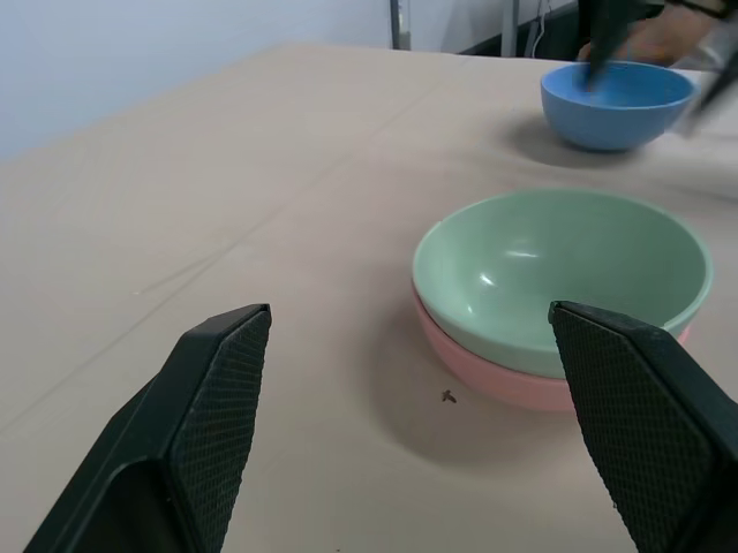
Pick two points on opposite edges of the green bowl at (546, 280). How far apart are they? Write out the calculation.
Real size ≈ 14.1 cm
Edge pixels: (435, 321), (687, 229)
Size in pixels = √((687 − 435)² + (321 − 229)²) = 268 px
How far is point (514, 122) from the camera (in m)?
0.507
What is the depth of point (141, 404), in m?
0.063
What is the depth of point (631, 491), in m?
0.072
